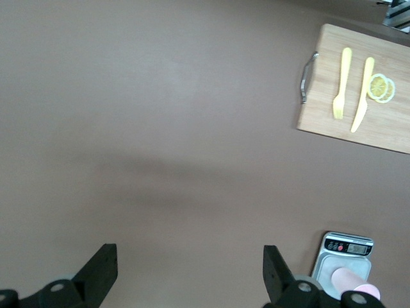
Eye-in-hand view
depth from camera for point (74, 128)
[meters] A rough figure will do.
Point (74, 128) sits about 0.53 m away.
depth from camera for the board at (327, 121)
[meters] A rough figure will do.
The board at (327, 121) sits about 0.59 m away.
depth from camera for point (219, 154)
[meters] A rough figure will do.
Point (219, 154) sits about 0.57 m away.
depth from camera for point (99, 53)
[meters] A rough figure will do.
Point (99, 53) sits about 0.51 m away.
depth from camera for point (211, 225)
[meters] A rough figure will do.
Point (211, 225) sits about 0.60 m away.
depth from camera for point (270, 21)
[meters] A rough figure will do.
Point (270, 21) sits about 0.54 m away.
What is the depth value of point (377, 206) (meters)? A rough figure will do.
About 0.65 m.
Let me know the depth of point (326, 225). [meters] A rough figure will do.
Its depth is about 0.64 m.
